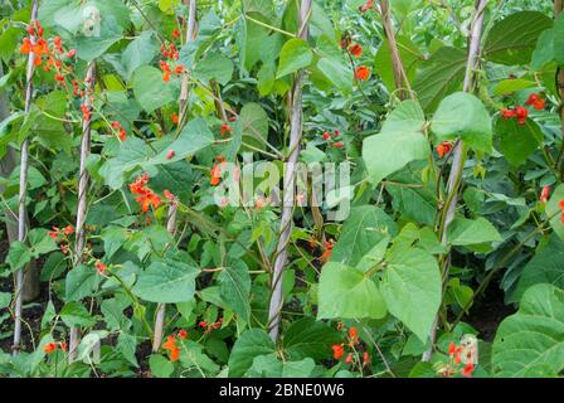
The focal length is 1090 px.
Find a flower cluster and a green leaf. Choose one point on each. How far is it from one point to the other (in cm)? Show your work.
Flower cluster: at (170, 58), depth: about 173.5 cm
Green leaf: at (413, 289), depth: about 131.1 cm
Difference in the image plane: about 47.4 cm
Depth difference = 173.5 - 131.1 = 42.4 cm
Distance = sqrt(difference in the image plane^2 + depth difference^2) = sqrt(47.4^2 + 42.4^2) = 63.6 cm
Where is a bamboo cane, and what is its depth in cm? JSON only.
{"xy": [83, 195], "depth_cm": 190.0}
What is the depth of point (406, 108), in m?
1.334
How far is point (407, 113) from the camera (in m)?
1.334
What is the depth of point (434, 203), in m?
1.543
